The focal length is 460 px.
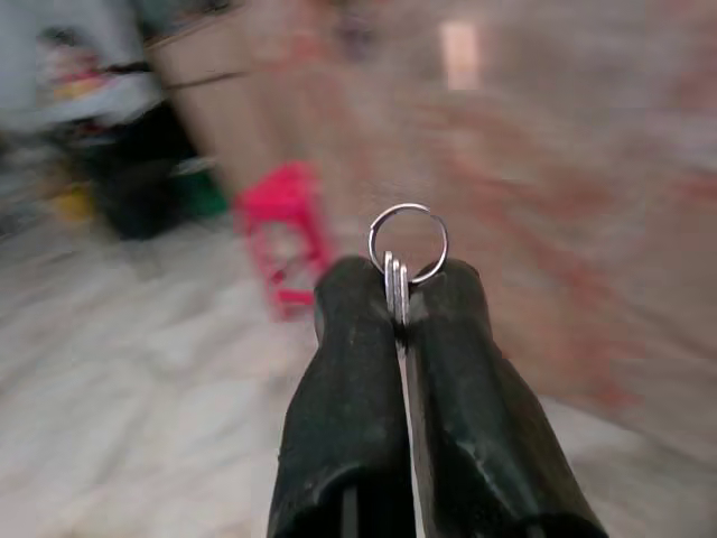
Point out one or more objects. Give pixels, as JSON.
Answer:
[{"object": "silver key ring", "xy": [408, 241]}]

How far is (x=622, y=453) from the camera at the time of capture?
0.859m

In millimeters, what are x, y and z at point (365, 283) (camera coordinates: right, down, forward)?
(1, 3, 90)

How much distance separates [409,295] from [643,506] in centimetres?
93.8

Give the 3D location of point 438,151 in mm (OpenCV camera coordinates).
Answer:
(98, -149, 575)

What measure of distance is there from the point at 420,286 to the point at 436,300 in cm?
1.0

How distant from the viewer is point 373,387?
62 mm

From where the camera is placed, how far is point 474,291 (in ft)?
0.288

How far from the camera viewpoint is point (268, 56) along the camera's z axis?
758 mm

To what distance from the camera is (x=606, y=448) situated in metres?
0.874

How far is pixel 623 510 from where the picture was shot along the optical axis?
31.13 inches

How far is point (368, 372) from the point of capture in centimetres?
6.4

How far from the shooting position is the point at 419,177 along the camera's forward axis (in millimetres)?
622
